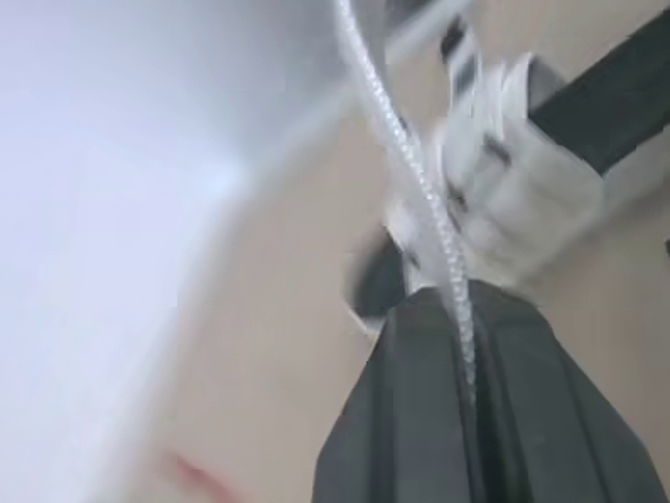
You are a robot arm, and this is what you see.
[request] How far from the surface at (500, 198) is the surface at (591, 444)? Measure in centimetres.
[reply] 23.8 cm.
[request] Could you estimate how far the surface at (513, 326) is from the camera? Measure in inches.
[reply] 2.9 in.
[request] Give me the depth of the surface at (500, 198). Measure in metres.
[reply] 0.291 m.
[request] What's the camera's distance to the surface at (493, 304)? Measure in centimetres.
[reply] 7.8 cm.
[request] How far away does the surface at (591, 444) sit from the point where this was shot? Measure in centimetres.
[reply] 6.1 cm.
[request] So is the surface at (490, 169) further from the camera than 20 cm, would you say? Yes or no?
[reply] Yes.
